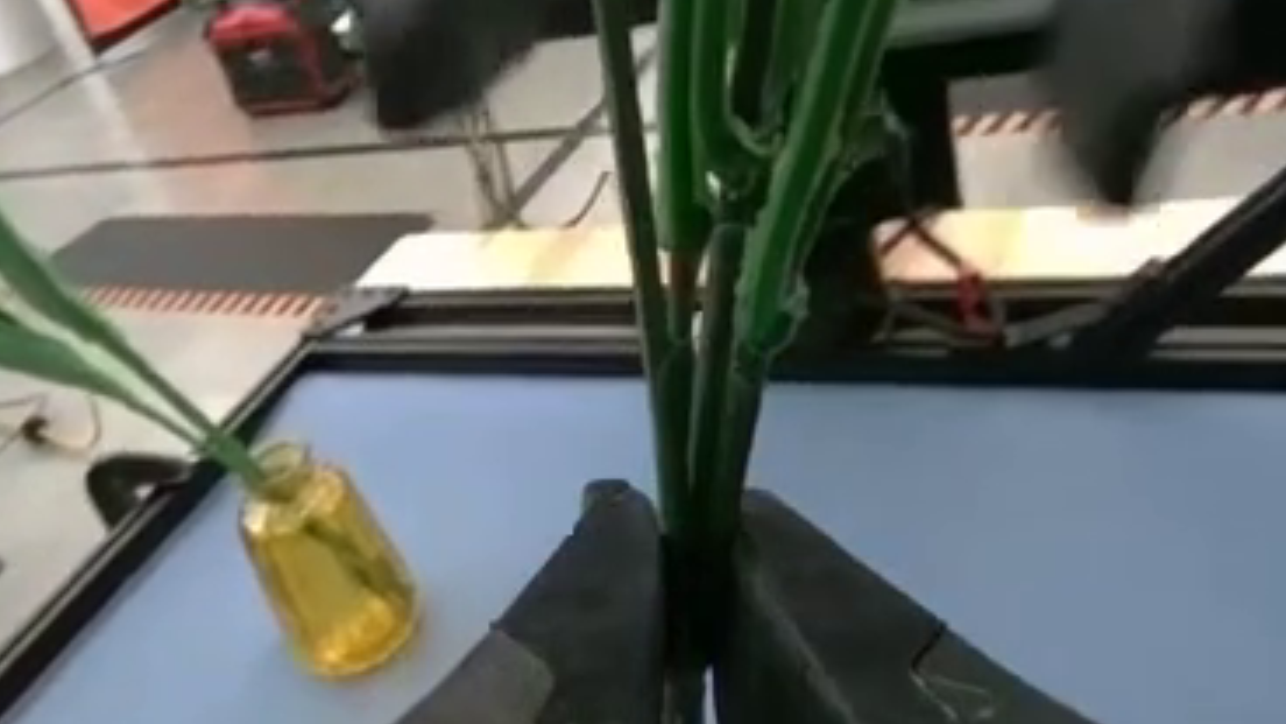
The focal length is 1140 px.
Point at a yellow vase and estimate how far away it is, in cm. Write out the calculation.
Pixel: (319, 550)
Opposite edges: (262, 453), (382, 663)
Size in pixels = sqrt((382 - 262)^2 + (663 - 453)^2) = 242 px
Real size: about 11.4 cm
Distance = focal length * real size / size in pixels = 1140 * 11.4 / 242 = 53.7 cm
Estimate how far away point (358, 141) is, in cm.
374.9
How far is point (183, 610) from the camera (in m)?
0.608
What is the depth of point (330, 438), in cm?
70.9
